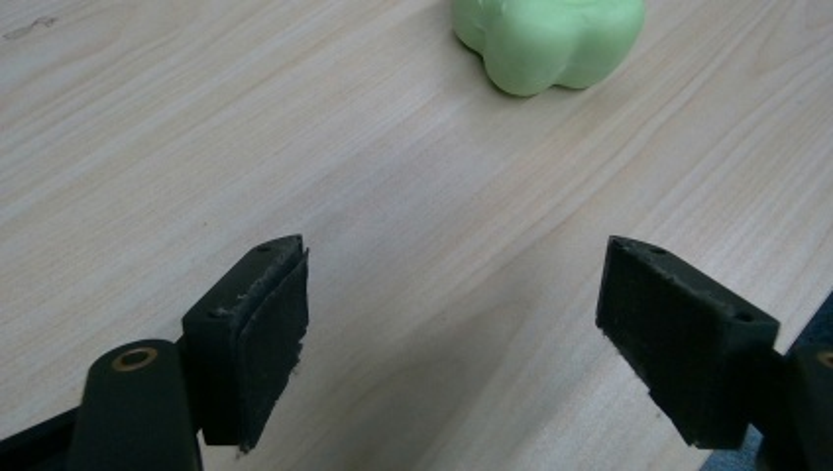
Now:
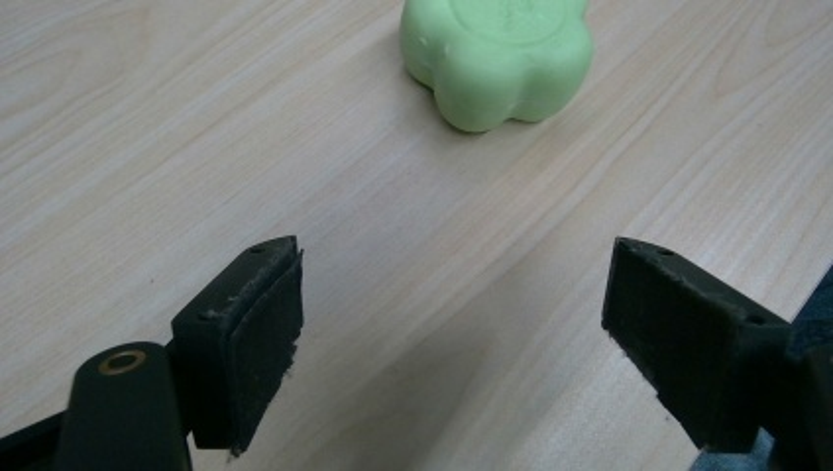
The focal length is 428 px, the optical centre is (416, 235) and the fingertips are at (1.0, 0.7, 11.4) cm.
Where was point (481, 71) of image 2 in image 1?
[537, 28]
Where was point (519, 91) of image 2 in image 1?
[571, 52]
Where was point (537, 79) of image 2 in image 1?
[589, 40]
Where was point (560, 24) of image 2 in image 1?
out of view
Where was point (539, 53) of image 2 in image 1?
[594, 14]
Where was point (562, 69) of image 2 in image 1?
[615, 31]
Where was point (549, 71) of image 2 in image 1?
[602, 32]
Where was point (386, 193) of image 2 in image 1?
[432, 152]
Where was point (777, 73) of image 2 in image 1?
[816, 53]
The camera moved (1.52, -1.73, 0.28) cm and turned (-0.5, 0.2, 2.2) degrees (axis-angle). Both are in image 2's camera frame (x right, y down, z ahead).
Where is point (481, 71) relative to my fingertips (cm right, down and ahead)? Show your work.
Match in image 1: (537, 28)
Lens distortion: small
Corrected for the turn = (537, 28) rotated by (0.5, -0.2, -2.2) degrees = (528, 19)
Parallax in y = 19 - 71 = -52 px
Pixels from centre = 19 - 235 = -216 px
Depth = (focal length × move down - pixels from centre × move ahead) / parallax = (428 × (-1.73) - (-216) × 0.28) / (-52) = (-740.44 - (-60.48)) / (-52) = -679.96 / (-52) = 13.1 cm
Right of the camera = (x - centre x) × depth / focal length = (481 - 416) × 13.1 / 428 = 2.0 cm
Down from the camera = (y - centre y) × depth / focal length = (71 - 235) × 13.1 / 428 = -5.0 cm
Offset = (right, down, depth) - fingertips = (2.0, -5.0, 13.1) - (1.0, 0.7, 11.4) = (1.0, -5.7, 1.7) cm
Between the fingers? no
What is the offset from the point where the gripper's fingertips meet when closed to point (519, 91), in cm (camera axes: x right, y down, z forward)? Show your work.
Match in image 1: (571, 52)
Lens distortion: small
Corrected for the turn = (571, 52) rotated by (0.5, -0.2, -2.2) degrees = (563, 42)
Parallax in y = 42 - 91 = -49 px
Pixels from centre = 42 - 235 = -193 px
Depth = (focal length × move down - pixels from centre × move ahead) / parallax = (428 × (-1.73) - (-193) × 0.28) / (-49) = (-740.44 - (-54.04)) / (-49) = -686.4 / (-49) = 14.0 cm
Right of the camera = (x - centre x) × depth / focal length = (519 - 416) × 14.0 / 428 = 3.4 cm
Down from the camera = (y - centre y) × depth / focal length = (91 - 235) × 14.0 / 428 = -4.7 cm
Offset = (right, down, depth) - fingertips = (3.4, -4.7, 14.0) - (1.0, 0.7, 11.4) = (2.4, -5.4, 2.6) cm
Between the fingers? no
